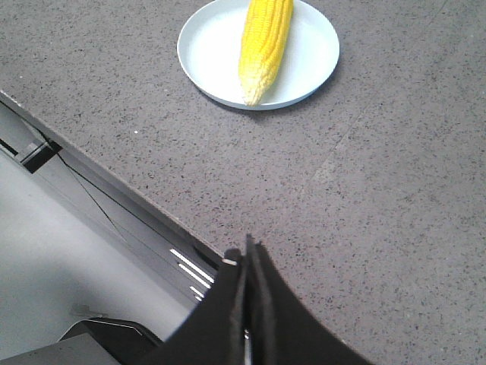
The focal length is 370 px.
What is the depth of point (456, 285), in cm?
31.1
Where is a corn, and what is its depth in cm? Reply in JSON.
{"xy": [267, 24], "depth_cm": 40.1}
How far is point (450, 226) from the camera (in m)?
0.337
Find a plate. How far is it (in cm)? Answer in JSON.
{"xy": [209, 37], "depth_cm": 45.8}
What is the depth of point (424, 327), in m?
0.295
